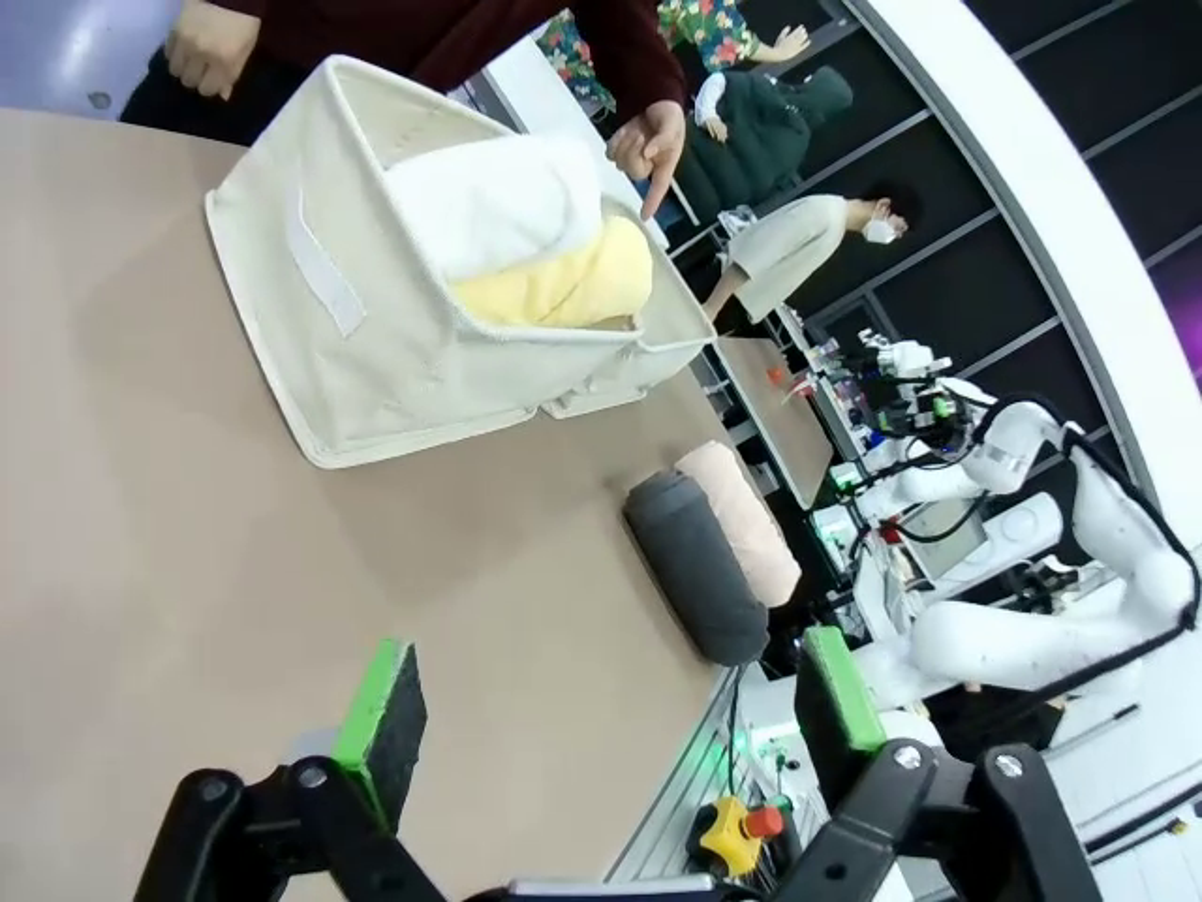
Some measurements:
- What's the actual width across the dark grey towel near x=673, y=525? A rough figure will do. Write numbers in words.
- Eight centimetres
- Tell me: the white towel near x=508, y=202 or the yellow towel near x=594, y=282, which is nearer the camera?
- The white towel
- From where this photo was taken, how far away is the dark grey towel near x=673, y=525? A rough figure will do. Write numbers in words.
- Sixty-four centimetres
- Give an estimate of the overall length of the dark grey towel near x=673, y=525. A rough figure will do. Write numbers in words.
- Twenty centimetres
